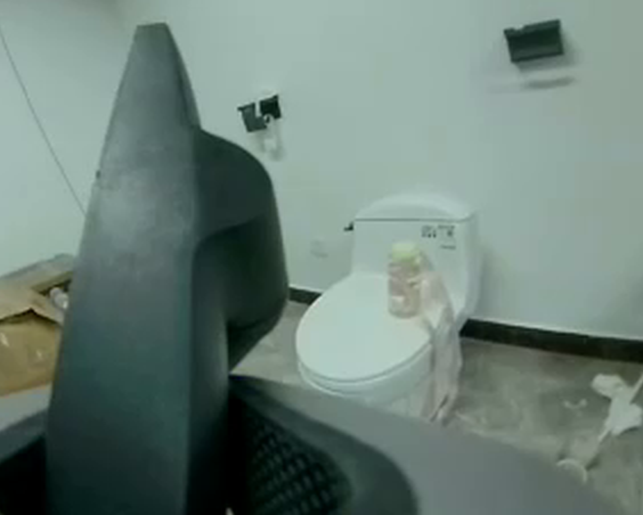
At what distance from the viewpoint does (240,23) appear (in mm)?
1371

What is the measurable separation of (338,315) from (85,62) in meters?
2.090

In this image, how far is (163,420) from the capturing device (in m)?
0.060

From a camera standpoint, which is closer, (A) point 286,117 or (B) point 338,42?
(B) point 338,42

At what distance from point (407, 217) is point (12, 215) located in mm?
1935

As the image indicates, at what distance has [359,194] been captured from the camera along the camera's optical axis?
4.970ft

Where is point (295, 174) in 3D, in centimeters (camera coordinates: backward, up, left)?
(-162.7, 38.9, 11.1)

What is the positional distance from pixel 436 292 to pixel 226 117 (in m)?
1.324

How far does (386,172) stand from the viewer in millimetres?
1411

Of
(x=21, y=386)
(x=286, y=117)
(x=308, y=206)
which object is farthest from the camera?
(x=308, y=206)

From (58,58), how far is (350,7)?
1726mm

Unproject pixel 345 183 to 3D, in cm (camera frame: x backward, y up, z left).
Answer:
(-152.1, 31.3, -11.0)

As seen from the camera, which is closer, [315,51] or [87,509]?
[87,509]

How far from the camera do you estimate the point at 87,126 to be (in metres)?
1.655

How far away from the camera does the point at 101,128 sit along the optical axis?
68.18 inches

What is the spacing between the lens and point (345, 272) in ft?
5.682

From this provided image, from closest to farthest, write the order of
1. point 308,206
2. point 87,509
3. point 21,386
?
point 87,509
point 21,386
point 308,206

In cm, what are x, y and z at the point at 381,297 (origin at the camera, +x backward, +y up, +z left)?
(-103.3, -11.2, -17.0)

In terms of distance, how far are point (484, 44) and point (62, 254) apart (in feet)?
7.329

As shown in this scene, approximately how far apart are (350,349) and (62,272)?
128.9 cm

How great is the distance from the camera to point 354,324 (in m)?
0.941

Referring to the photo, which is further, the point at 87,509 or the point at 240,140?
the point at 240,140

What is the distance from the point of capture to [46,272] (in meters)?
1.265
